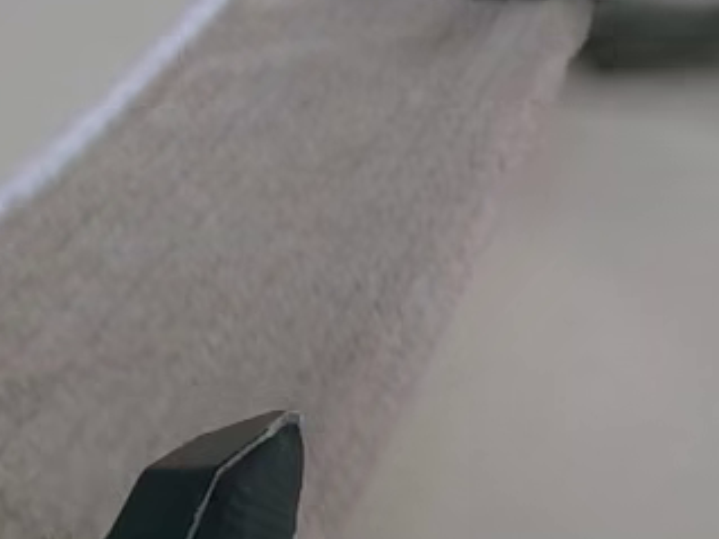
Pick the nearer of the spot at column 260, row 86 and the spot at column 210, row 264. Tell me briefly.
Answer: The spot at column 210, row 264 is the nearer one.
need distance the spot at column 260, row 86 to the spot at column 438, row 292
Roughly is fine. Tell me briefly.
Answer: The distance is about 10 centimetres.
If you measured from the camera, would the spot at column 400, row 246 or the spot at column 242, row 131 be closer? Tell me briefly.
Answer: Pretty sure it's the spot at column 400, row 246.
